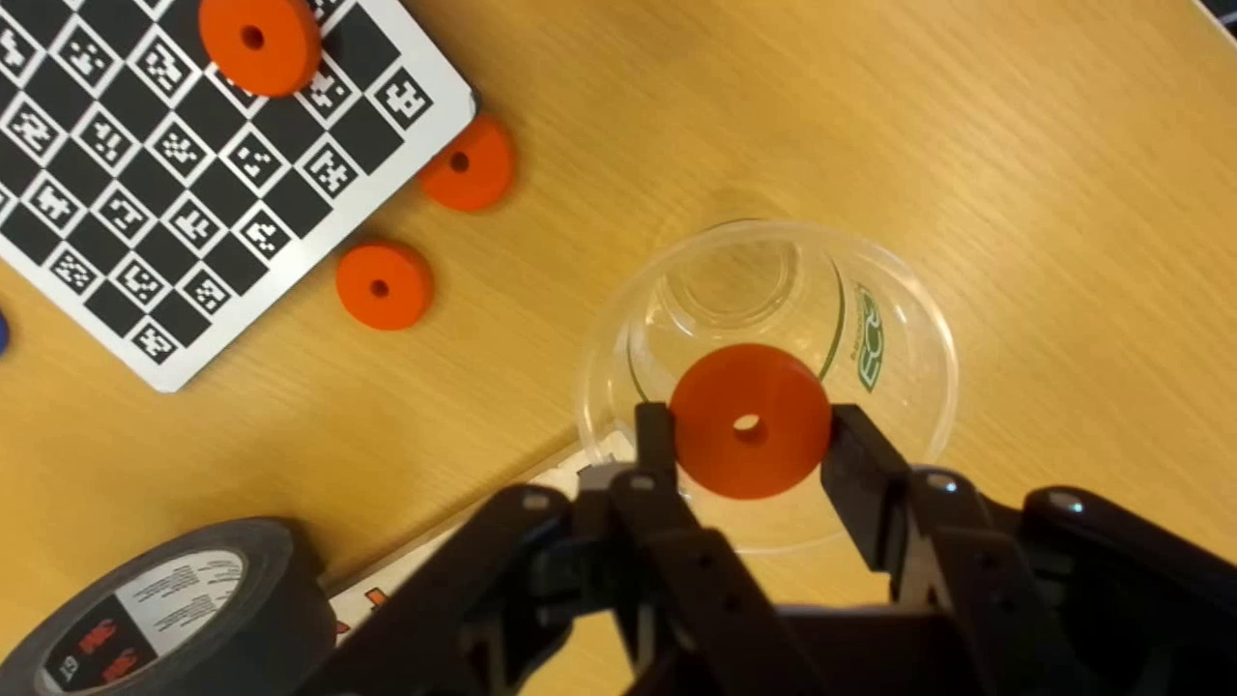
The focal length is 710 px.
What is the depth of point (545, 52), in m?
0.248
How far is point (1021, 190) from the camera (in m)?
0.259
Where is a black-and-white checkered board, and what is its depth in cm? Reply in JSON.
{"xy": [186, 187], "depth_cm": 26.5}
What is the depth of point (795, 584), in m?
0.347
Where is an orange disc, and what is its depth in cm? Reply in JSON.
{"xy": [749, 402], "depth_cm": 16.1}
